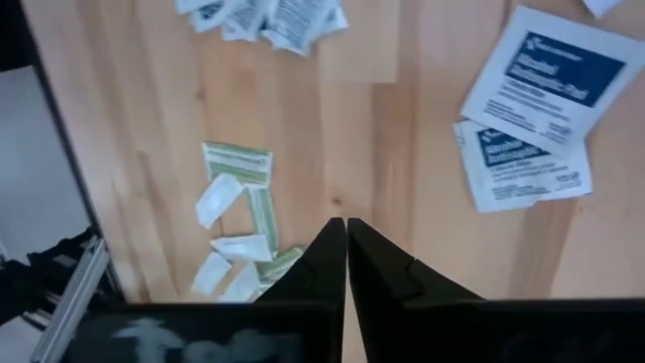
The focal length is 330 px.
How far away from the viewer does the surface at (297, 79) sit? A rough figure will do.

193 mm

Estimate how far from the lens the surface at (473, 268) is. A rough figure will do.

188 mm

Tell me how far into the scene the surface at (112, 111) sits, measured from the camera. A rough figure will do.

278 mm

Estimate the distance between the camera and the surface at (163, 125). A rough figure will do.

256 mm

is the camera less than 400 mm away from the surface at (316, 175)
Answer yes or no.

Yes

Which is the more distant of the surface at (45, 20) and the surface at (537, 227)?

The surface at (45, 20)

Distance, the surface at (537, 227) to the surface at (45, 20)? A rough figure will do.

387 mm

